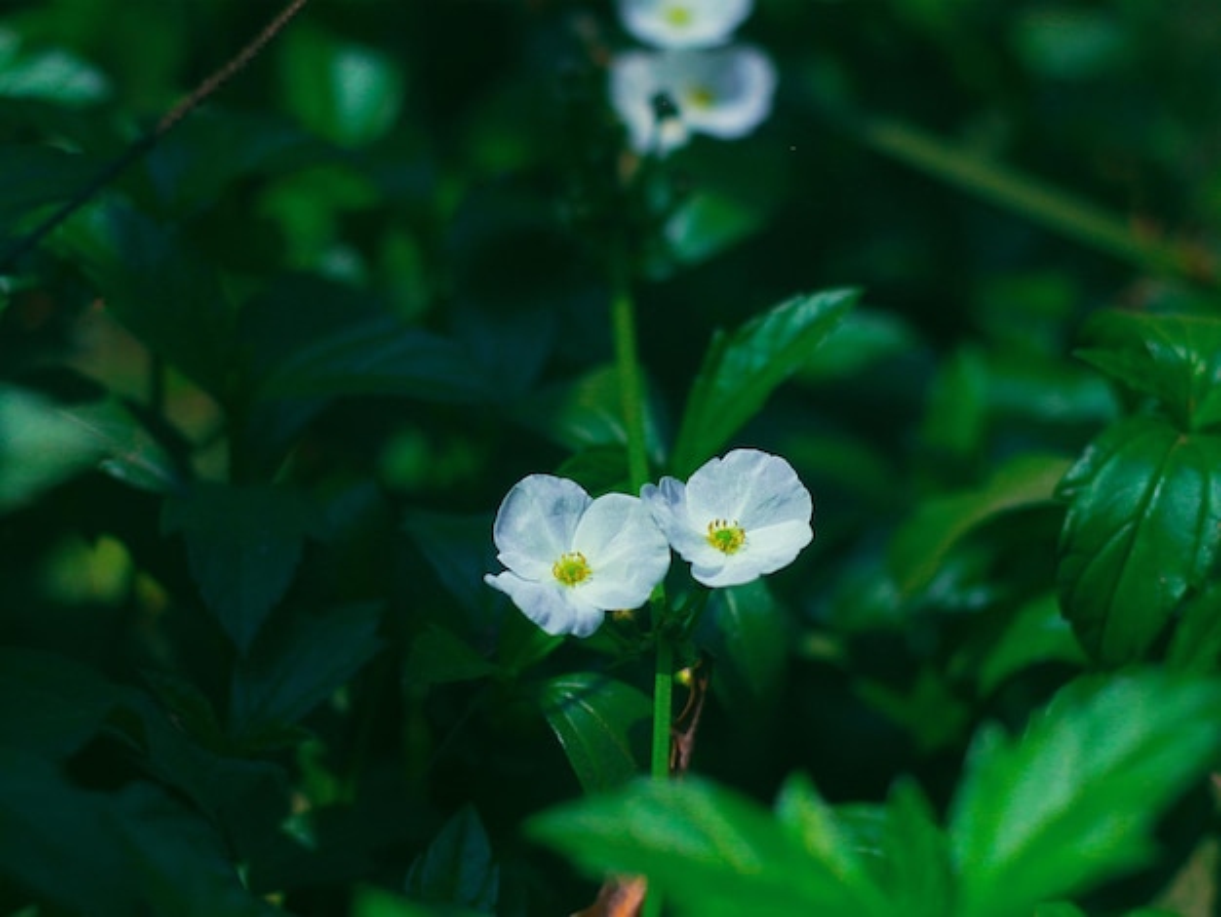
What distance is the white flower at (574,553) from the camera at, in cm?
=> 36
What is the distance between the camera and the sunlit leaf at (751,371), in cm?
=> 41
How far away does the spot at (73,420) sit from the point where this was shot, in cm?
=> 40
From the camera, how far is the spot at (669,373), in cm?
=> 52
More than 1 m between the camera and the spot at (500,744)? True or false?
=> false
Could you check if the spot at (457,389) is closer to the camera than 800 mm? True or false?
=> true
